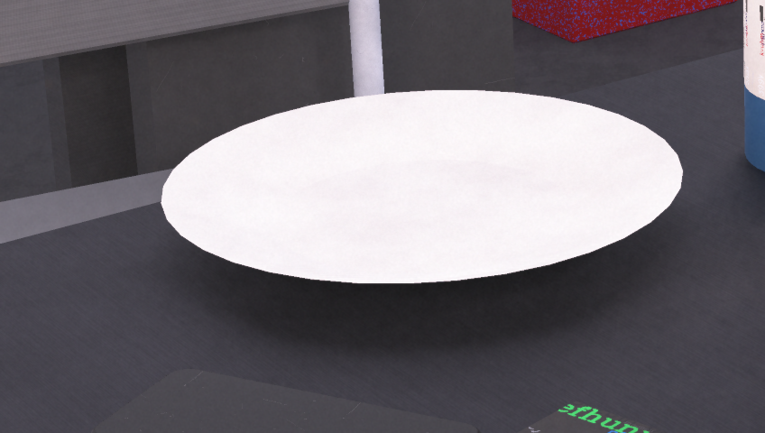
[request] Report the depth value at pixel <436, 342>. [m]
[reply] Approx. 1.31 m.
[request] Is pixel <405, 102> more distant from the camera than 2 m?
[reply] No.
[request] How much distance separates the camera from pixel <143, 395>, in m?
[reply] Approx. 1.26 m.
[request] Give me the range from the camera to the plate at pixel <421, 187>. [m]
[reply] Approx. 1.48 m.
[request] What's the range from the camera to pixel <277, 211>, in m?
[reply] Approx. 1.46 m.
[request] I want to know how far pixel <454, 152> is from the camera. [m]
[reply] Approx. 1.52 m.
